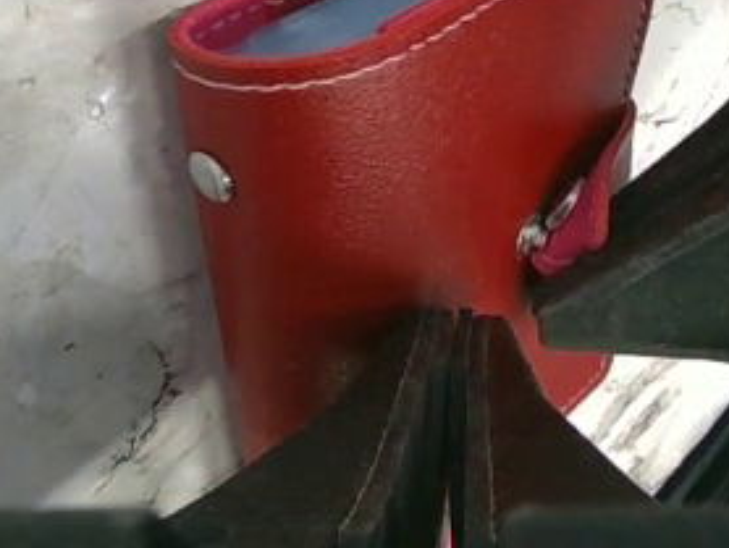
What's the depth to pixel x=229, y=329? 13.7 centimeters.
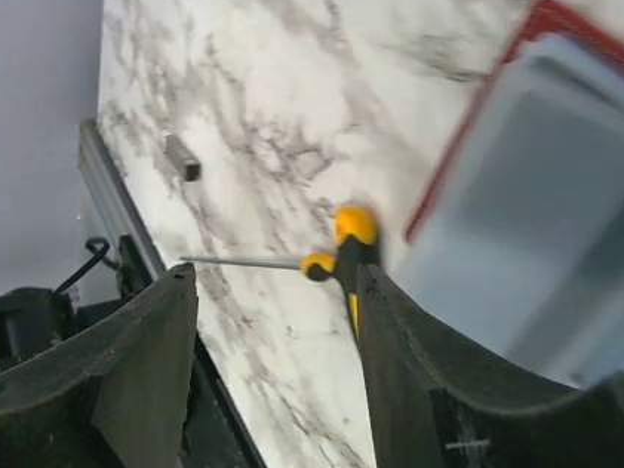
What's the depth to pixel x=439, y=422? 6.5 centimeters.
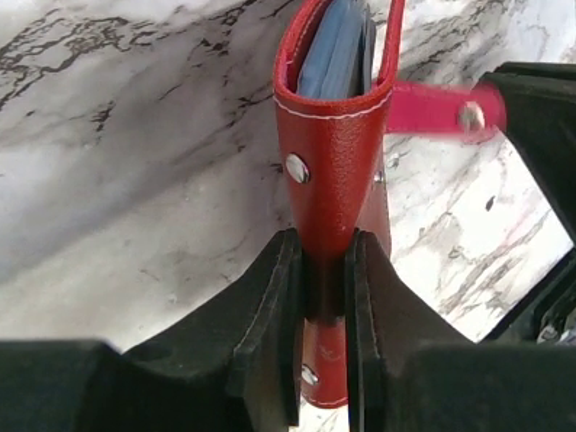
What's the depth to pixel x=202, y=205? 17.4 centimeters.
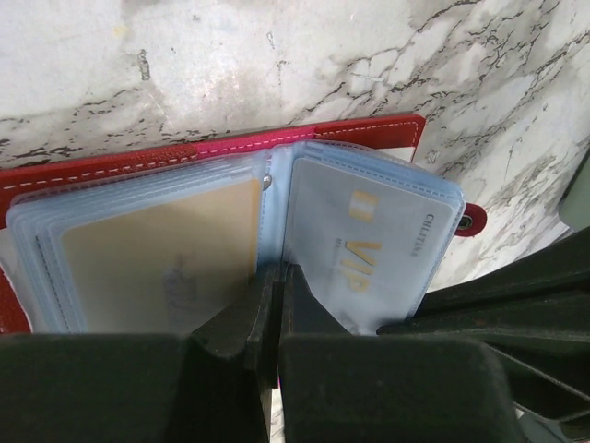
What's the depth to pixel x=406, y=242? 11.9 centimeters.
